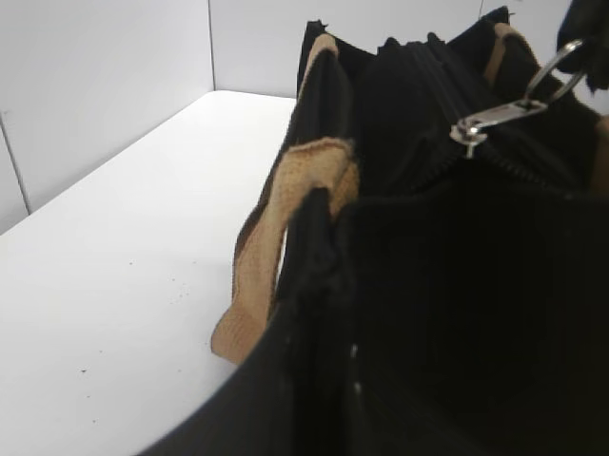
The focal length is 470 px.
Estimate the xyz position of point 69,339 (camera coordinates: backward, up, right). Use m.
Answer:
(-0.304, -0.082, -0.151)

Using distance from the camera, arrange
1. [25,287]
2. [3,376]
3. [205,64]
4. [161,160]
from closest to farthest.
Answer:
[3,376] < [25,287] < [161,160] < [205,64]

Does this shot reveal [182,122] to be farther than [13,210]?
Yes

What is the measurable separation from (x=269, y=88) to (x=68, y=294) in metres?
0.52

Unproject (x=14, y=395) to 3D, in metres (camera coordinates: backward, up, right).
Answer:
(-0.265, -0.103, -0.163)

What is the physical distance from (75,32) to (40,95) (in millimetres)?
78

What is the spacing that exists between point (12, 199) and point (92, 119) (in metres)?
0.13

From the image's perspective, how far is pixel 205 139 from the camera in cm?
62.0

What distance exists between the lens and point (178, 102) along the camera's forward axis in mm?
687

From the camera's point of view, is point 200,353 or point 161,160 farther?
point 161,160

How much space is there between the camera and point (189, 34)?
0.68m

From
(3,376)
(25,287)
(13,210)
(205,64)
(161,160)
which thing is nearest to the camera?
(3,376)

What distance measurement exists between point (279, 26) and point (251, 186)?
345 mm

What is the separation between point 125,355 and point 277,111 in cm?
50.6

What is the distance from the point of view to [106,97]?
0.53 metres

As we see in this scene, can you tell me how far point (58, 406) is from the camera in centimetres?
26.0

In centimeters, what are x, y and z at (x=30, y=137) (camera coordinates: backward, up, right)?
(-44.1, 7.0, -25.5)

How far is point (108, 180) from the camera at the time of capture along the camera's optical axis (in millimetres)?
507

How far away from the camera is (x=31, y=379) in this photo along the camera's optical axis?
10.82 inches

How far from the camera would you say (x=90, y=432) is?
0.807 feet

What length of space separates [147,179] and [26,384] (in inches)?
10.91

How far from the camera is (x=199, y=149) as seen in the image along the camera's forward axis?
1.927ft

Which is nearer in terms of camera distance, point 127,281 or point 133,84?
point 127,281
